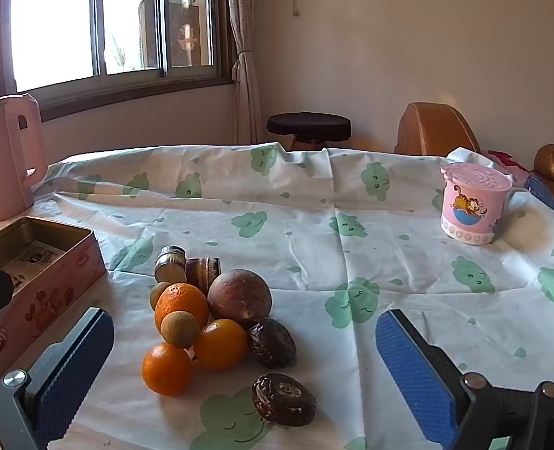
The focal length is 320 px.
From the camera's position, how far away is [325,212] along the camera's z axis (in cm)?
43.3

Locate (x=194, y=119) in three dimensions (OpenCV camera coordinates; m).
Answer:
(-0.539, -0.710, 1.979)

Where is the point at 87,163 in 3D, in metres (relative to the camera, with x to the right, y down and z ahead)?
(-0.345, -0.112, 0.497)

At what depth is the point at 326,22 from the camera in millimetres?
2117

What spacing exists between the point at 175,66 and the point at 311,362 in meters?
2.097

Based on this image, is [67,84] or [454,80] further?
[454,80]

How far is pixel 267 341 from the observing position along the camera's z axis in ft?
0.659

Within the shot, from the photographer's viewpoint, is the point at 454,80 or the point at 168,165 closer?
the point at 168,165

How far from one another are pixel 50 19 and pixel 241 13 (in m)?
1.422

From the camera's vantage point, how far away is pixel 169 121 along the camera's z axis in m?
1.769

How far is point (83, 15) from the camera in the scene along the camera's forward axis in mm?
1101

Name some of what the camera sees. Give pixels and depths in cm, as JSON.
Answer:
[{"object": "small tan longan", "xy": [180, 329], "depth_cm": 18.6}, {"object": "pink cartoon cup", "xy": [474, 202], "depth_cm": 33.5}, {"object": "brown round fruit", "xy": [239, 296], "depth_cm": 22.3}]

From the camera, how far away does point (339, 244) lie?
353 millimetres

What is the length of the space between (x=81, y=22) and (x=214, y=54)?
1.149 metres

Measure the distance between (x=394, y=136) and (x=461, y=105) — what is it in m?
0.626

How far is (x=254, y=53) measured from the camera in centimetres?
239.3

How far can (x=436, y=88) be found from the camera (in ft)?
6.675

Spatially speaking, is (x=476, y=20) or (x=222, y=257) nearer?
(x=222, y=257)
